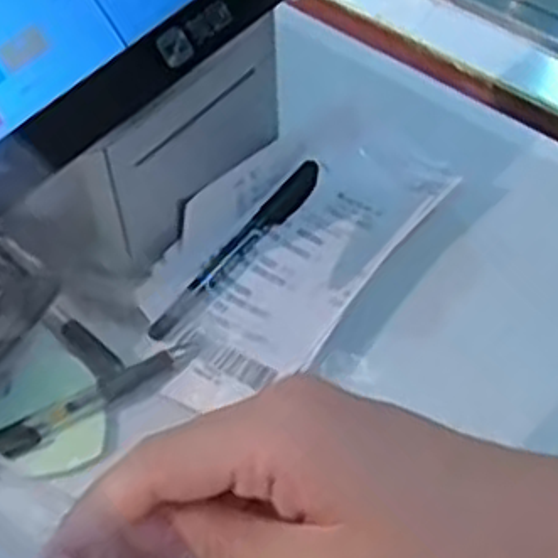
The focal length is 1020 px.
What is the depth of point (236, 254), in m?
0.552
